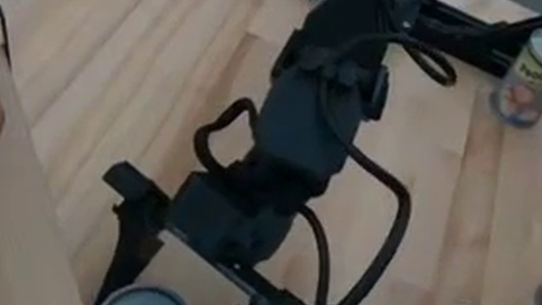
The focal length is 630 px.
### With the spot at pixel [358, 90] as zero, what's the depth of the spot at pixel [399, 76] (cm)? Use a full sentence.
In this image, the spot at pixel [399, 76] is behind the spot at pixel [358, 90] by roughly 36.7 cm.

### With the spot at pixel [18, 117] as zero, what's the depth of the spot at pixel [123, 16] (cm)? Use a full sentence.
In this image, the spot at pixel [123, 16] is behind the spot at pixel [18, 117] by roughly 29.5 cm.

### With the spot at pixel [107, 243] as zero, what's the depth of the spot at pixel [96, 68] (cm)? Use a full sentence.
In this image, the spot at pixel [96, 68] is behind the spot at pixel [107, 243] by roughly 11.7 cm.

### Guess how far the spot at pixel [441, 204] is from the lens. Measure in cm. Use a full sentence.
By my estimate, the spot at pixel [441, 204] is 64.6 cm from the camera.

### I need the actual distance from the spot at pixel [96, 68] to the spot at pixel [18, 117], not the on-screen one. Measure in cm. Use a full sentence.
The direct distance between the spot at pixel [96, 68] and the spot at pixel [18, 117] works out to 24.6 cm.

